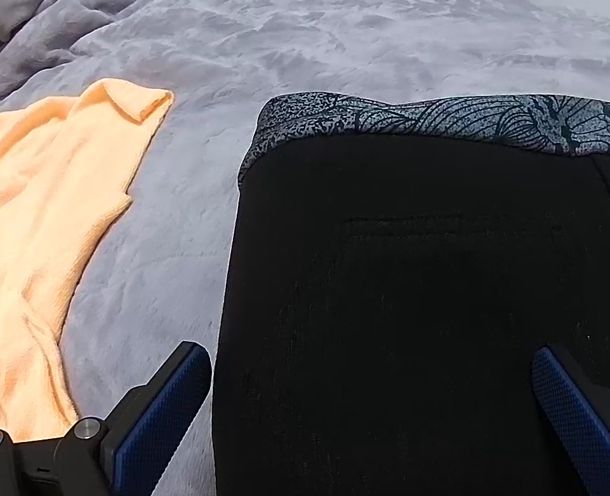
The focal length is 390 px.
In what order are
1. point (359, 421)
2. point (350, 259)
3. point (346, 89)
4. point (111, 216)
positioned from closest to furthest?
point (359, 421)
point (350, 259)
point (111, 216)
point (346, 89)

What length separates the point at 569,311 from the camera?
101mm

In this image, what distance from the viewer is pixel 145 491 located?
7.0 cm

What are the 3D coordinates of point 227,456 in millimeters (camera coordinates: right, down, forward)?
(-23, 57, 96)

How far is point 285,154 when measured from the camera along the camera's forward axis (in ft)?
0.475

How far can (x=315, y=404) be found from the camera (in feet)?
0.325

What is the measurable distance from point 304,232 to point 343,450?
0.222 ft

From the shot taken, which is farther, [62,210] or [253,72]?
[253,72]

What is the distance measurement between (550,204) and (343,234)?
3.03 inches

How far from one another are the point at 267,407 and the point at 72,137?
0.975ft

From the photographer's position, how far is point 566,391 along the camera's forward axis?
7.5cm

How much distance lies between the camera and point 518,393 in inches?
3.60

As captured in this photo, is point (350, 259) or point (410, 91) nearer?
point (350, 259)

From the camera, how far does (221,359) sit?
0.113 metres

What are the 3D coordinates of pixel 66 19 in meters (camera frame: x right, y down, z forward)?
(-0.356, -0.310, 0.410)

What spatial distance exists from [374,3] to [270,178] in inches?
12.23

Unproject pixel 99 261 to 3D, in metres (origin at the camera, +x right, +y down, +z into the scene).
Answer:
(-0.123, 0.009, 0.210)

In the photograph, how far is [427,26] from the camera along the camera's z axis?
0.303 metres

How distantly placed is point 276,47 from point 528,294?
0.292 m

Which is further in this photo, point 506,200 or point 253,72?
point 253,72

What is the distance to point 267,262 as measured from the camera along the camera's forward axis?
12.5 cm

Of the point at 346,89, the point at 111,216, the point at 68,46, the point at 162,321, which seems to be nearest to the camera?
the point at 162,321

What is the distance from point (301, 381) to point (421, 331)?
0.119 ft
